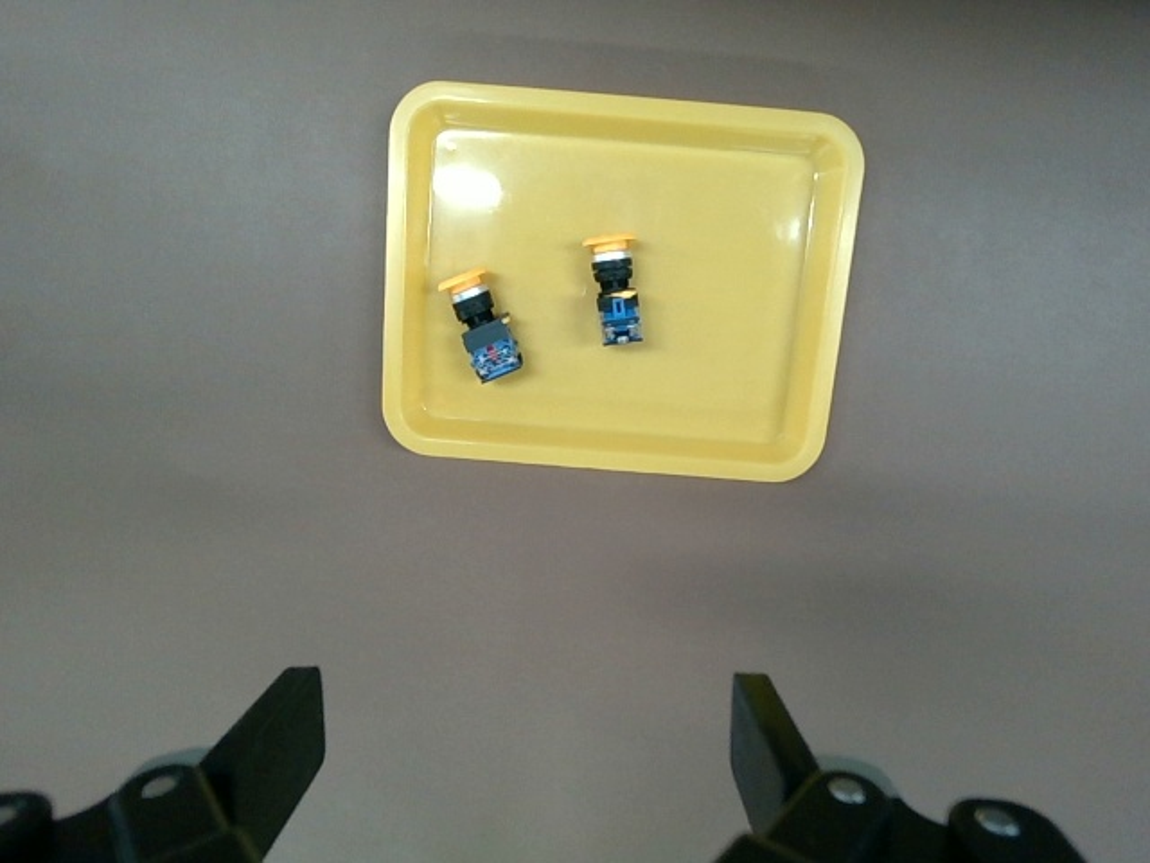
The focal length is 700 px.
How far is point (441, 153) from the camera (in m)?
0.510
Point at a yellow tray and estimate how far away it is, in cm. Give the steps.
Pixel: (737, 196)
Opposite edges: (387, 264), (844, 301)
Apparent size = sqrt((844 - 387)^2 + (301 - 264)^2) = 458 px
Real size: about 33.4 cm
Distance from the camera = focal length * real size / apparent size = 700 * 33.4 / 458 = 51.0 cm
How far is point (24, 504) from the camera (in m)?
0.564
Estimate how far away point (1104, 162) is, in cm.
50.6
